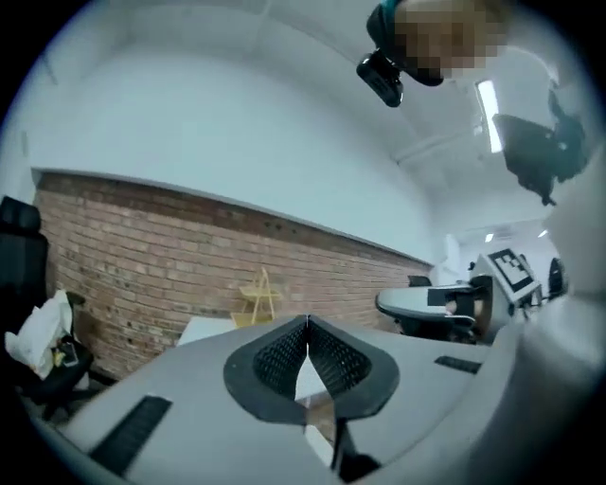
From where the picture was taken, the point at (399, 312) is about thirteen centimetres away.
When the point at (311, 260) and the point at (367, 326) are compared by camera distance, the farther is the point at (367, 326).
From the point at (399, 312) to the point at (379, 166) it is one hundred seventy-six centimetres.
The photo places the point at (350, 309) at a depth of one hundred twenty-one centimetres.
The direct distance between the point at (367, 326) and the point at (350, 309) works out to thirty-seven centimetres.
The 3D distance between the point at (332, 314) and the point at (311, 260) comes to fifty centimetres.
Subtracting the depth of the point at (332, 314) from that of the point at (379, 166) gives thirty-one centimetres.
